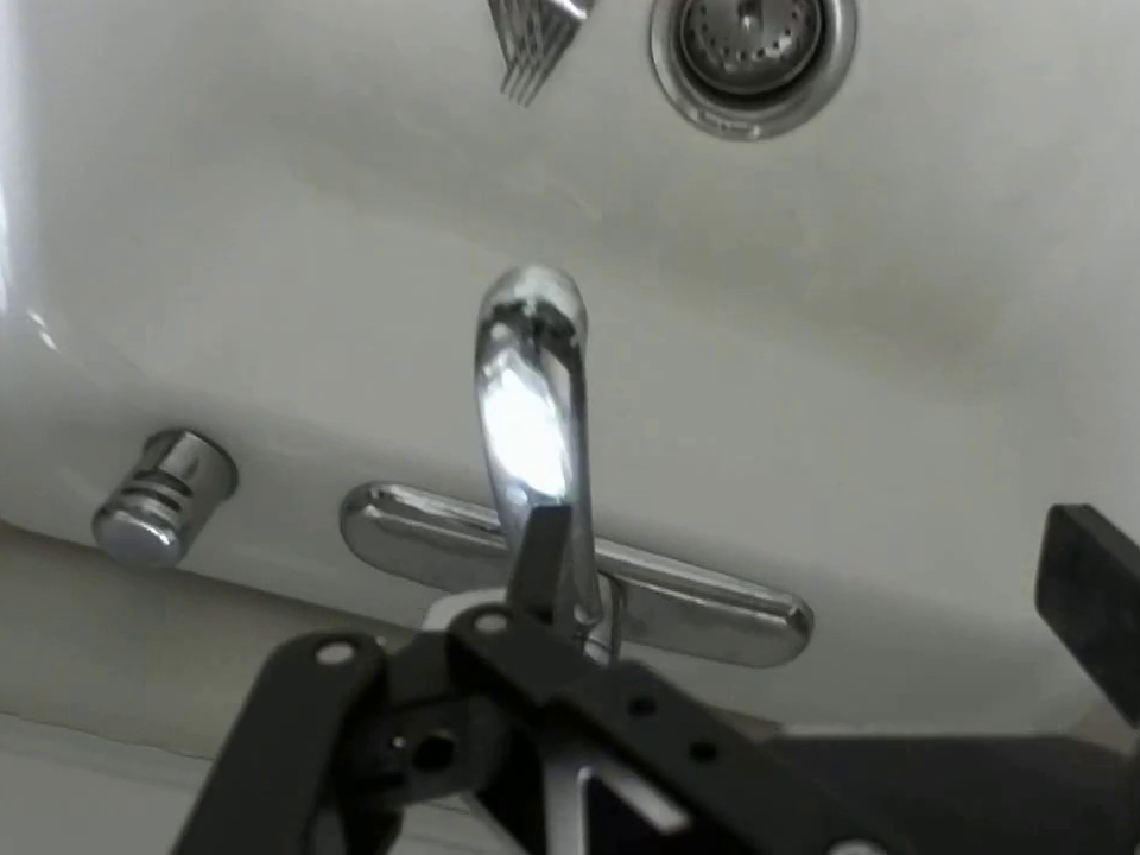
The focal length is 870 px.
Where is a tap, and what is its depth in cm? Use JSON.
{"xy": [531, 318], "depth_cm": 20.7}
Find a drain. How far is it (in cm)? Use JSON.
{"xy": [748, 55], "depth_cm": 50.5}
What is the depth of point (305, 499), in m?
0.45
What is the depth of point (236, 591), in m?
0.49
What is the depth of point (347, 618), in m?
0.50
